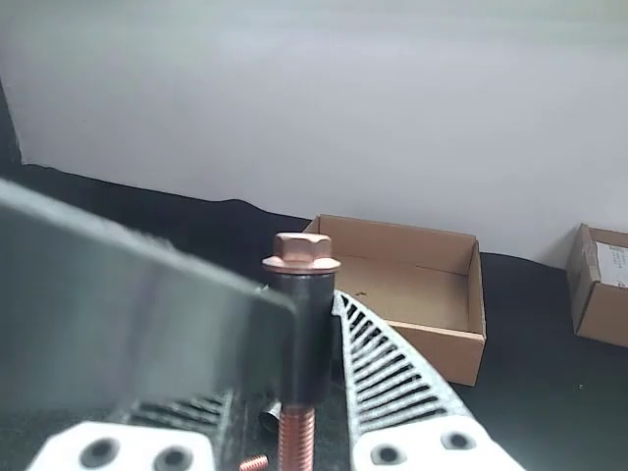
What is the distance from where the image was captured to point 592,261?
1.214 feet

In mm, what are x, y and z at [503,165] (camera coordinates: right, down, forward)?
(187, -60, 430)

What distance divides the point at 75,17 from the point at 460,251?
0.502 m

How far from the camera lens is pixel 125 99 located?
543 millimetres

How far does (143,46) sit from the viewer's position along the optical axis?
19.92 inches

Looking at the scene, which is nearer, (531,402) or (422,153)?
(531,402)

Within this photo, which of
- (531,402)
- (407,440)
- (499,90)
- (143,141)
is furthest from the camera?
(143,141)

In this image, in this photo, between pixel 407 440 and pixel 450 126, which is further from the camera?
pixel 450 126

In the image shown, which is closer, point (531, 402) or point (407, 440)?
point (407, 440)

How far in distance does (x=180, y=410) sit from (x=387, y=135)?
409 millimetres

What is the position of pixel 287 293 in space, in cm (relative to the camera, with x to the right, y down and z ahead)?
(-0.6, 1.7, 11.6)

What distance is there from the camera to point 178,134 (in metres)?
0.542

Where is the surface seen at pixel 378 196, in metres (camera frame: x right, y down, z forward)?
(0.076, -0.035, 0.488)

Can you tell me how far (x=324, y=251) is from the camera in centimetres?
12.2

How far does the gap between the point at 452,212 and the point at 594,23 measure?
0.201 metres

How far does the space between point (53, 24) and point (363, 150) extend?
39.9cm

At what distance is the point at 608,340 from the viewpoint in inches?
13.75

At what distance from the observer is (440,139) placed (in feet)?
1.447

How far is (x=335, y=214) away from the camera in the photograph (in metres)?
0.515

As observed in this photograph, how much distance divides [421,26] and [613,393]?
1.087 feet

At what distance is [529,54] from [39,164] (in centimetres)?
62.6

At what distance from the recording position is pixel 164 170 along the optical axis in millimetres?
571

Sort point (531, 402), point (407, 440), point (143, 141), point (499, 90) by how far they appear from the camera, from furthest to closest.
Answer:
point (143, 141) → point (499, 90) → point (531, 402) → point (407, 440)
